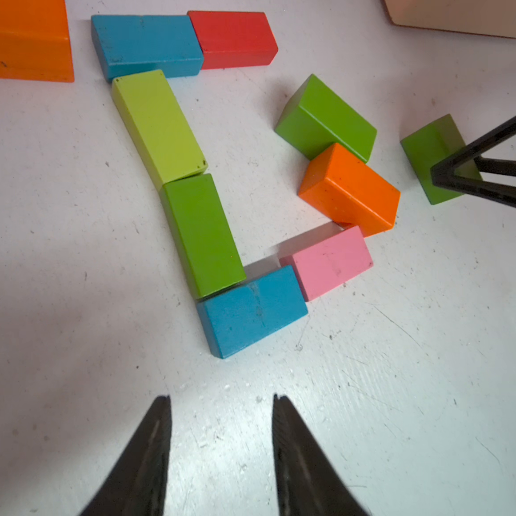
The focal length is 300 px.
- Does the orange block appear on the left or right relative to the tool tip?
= right
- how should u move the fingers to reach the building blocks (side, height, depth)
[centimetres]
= left: 0.9, up: 2.1, forward: 8.4
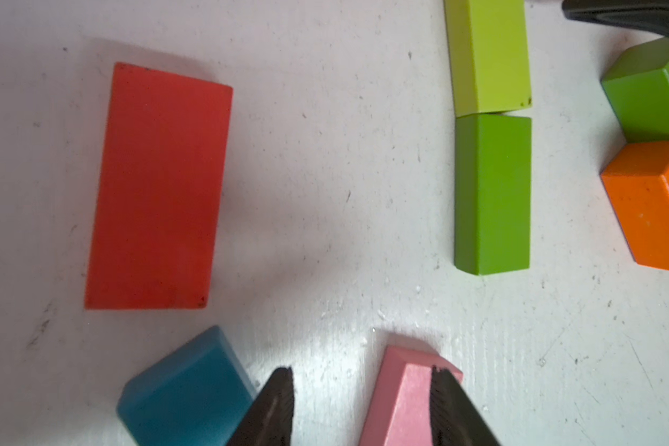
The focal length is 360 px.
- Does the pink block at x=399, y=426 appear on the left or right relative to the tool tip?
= right
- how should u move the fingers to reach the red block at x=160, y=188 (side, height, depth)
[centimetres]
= left: 5.4, up: 4.3, forward: 2.5
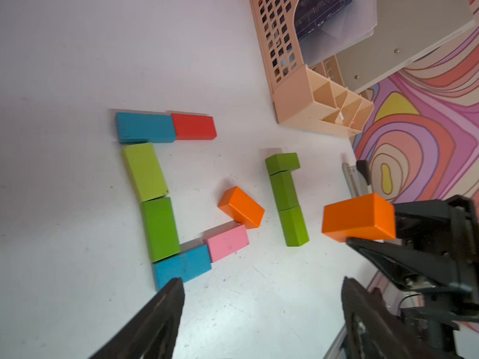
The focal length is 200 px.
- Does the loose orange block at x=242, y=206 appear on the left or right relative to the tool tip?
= left
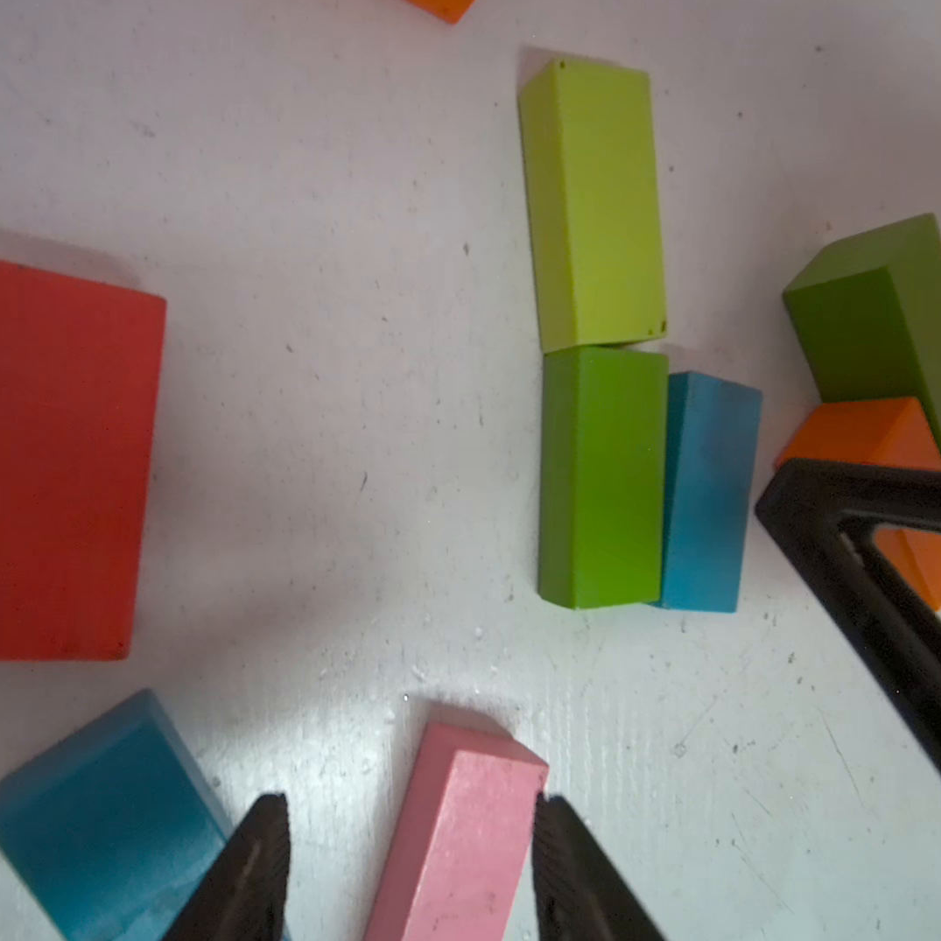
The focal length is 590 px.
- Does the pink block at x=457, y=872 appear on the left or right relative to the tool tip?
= right
